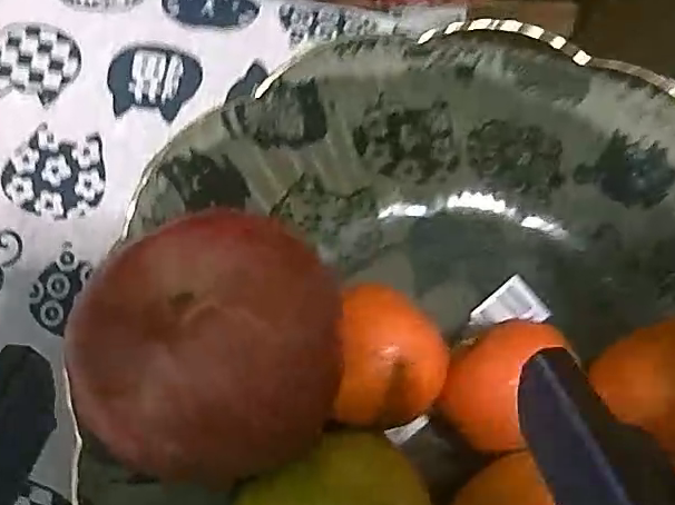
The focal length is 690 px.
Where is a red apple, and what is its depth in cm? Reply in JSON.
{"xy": [203, 348], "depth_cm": 14.7}
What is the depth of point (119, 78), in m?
0.27
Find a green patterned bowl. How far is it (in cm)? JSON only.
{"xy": [443, 167], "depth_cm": 26.1}
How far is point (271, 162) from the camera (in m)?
0.26
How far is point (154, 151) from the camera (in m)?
0.26
